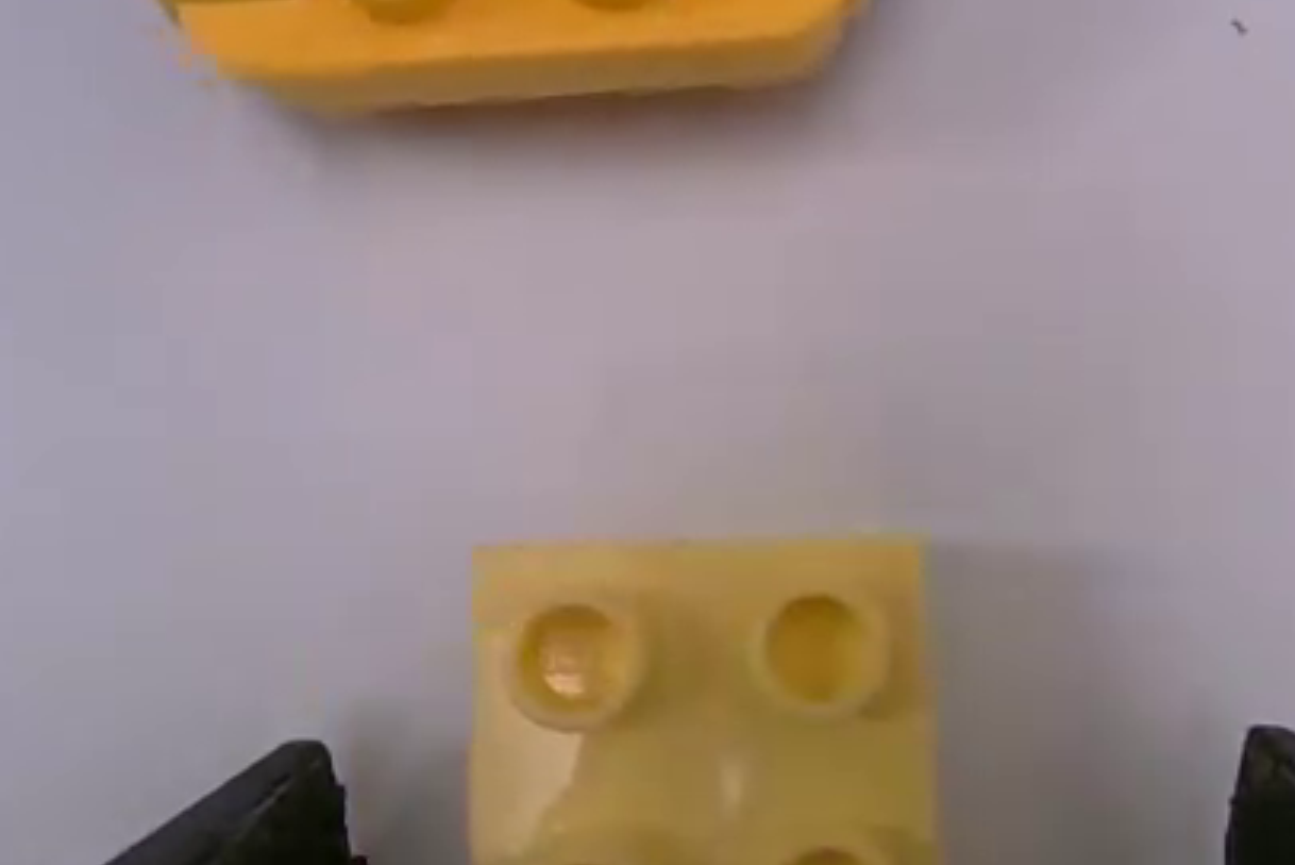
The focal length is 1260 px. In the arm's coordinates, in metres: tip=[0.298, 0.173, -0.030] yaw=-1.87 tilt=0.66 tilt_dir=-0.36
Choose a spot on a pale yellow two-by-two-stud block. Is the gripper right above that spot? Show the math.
Pale yellow two-by-two-stud block: at (706, 831)
Going straight down, the gripper lands at: (791, 808)
Error right in the picture ≈ -0.006 m
Error up in the picture ≈ 0.000 m
Picture right, in the arm's axes = (cos(yaw), sin(yaw)) = (cos(-1.87), sin(-1.87)) = (-0.295, -0.956)
Picture up, in the arm's axes = (-sin(yaw), cos(yaw)) = (0.956, -0.295)
Move = error right × picture right + error up × picture up = -0.006 × (-0.295, -0.956) + 0.000 × (0.956, -0.295) = (0.002, 0.006) m
Target = tip + move = (0.298, 0.173) + (0.002, 0.006) = (0.300, 0.179) m
Length of the move = √(0.002² + 0.006²) = 0.006 m
Lined up (within 0.02 m)? 0.006 < 0.02, so yes
